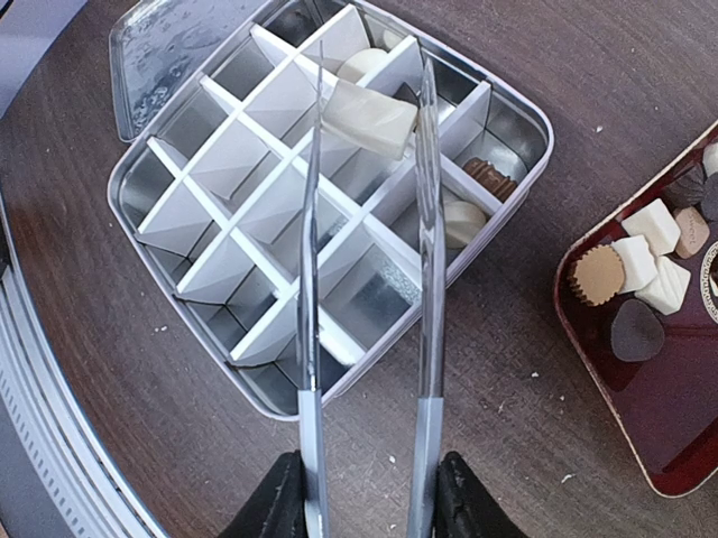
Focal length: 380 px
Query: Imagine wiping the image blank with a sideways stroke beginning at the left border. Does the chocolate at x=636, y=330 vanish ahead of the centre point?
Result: no
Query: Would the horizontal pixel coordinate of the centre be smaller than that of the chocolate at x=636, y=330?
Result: yes
